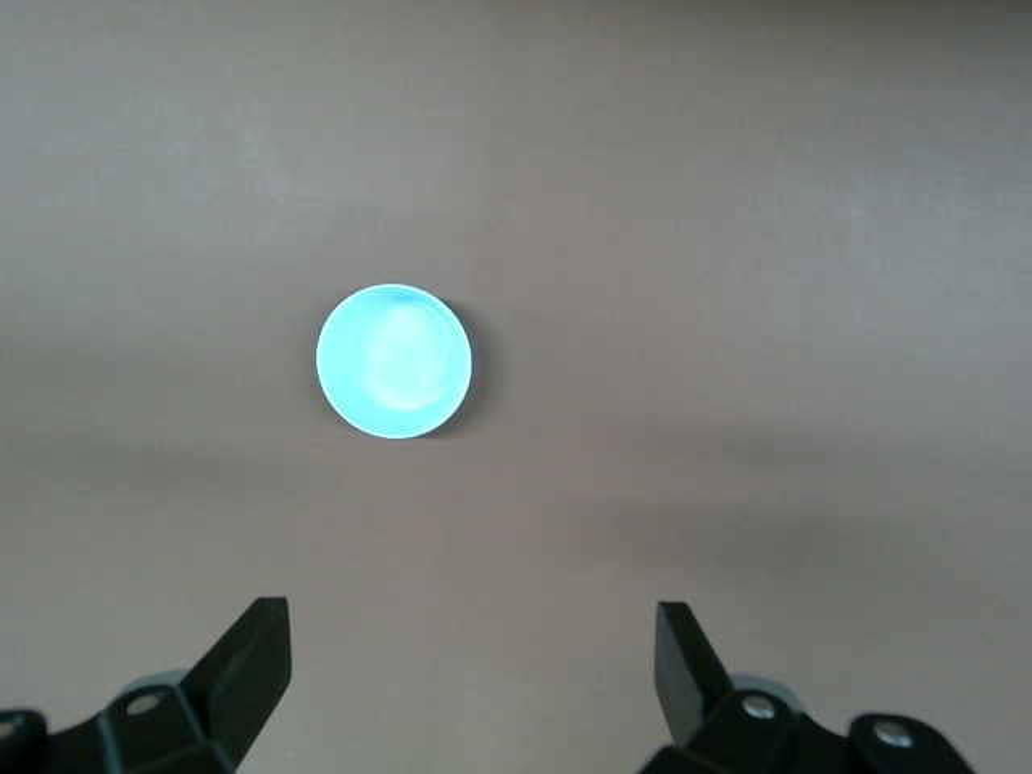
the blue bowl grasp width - 12.0 cm
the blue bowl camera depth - 51.7 cm
